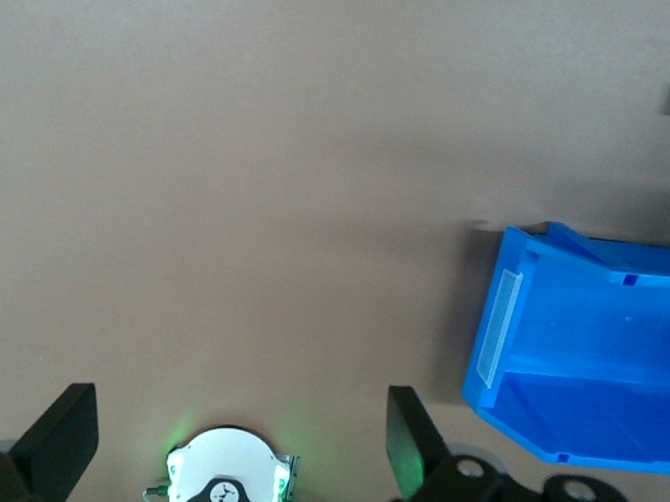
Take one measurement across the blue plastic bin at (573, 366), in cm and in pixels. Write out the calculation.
Actual span ~ 25.8 cm
Edge pixels: (567, 462), (589, 239)
Span in pixels = sqrt((589 - 567)**2 + (462 - 239)**2) = 224 px
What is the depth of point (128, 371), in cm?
71.2
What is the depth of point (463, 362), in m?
0.69
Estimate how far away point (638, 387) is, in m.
0.68
